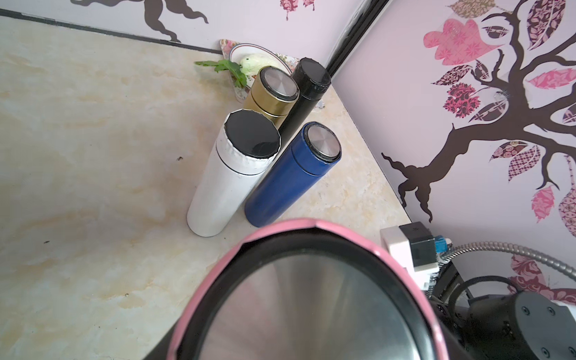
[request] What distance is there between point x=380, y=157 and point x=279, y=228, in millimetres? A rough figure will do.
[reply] 821
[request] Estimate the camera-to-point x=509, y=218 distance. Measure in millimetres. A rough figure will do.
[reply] 563
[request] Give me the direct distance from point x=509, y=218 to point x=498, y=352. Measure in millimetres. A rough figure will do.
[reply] 507
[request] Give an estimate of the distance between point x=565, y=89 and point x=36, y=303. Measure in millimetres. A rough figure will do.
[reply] 931
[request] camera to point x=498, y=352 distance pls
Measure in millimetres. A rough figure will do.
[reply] 215
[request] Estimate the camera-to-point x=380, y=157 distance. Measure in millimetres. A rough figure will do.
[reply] 823
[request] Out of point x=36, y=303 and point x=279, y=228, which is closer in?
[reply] point x=279, y=228
